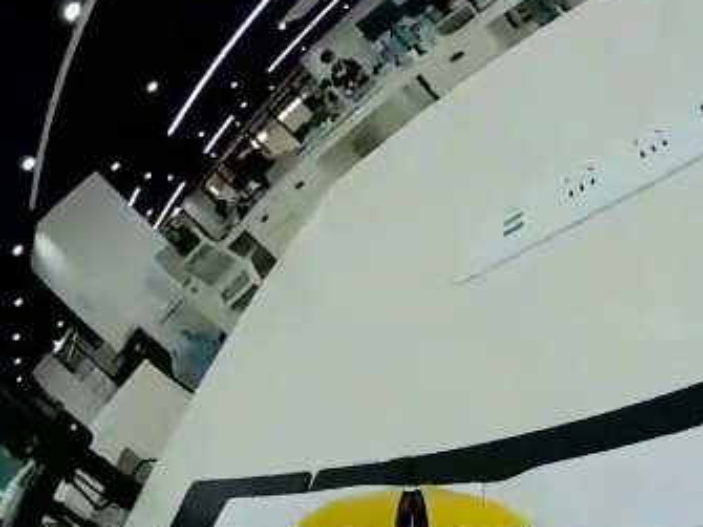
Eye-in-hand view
relative depth pixel 185,282 wrt pixel 502,215 (millimeters):
3131
range to pixel 659,135 (millimeters):
194
depth of pixel 418,360 (millimeters):
226
pixel 510,492 distance to camera (millimeters):
115
true distance pixel 45,269 to pixel 185,282 (millimeters):
2142
depth to pixel 45,269 (millimeters):
4036
